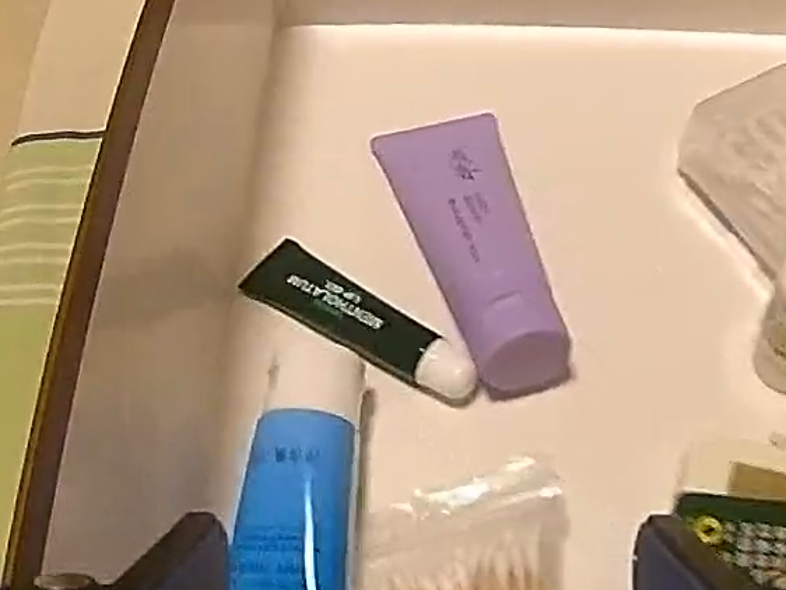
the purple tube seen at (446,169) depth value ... 0.307 m.
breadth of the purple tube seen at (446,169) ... 0.029 m.
